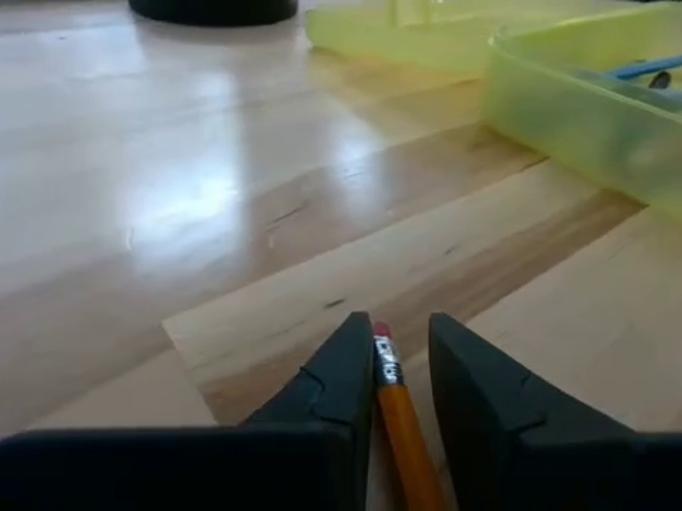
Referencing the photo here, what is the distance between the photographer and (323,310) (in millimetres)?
100

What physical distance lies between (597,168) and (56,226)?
164mm

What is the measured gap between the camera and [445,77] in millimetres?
223

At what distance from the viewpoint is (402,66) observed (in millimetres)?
229

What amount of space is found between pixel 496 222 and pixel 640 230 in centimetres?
4.4

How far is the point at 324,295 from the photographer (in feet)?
0.339

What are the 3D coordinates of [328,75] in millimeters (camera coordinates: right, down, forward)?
(-5, -82, 211)

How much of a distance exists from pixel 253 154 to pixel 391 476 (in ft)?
0.352

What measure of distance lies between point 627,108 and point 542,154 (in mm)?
31

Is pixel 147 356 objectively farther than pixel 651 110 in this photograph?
No

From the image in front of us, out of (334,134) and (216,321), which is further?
(334,134)

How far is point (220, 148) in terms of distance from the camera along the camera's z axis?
15.1 cm

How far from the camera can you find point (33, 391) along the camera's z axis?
8.3 centimetres

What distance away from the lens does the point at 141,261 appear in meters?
0.108

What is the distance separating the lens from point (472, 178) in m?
0.147

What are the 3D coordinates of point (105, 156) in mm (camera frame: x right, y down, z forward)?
(-72, -30, 145)

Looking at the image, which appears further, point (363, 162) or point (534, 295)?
point (363, 162)

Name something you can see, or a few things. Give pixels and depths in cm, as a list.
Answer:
- orange pencil (397, 418): 8.1 cm
- supply box (647, 135): 14.9 cm
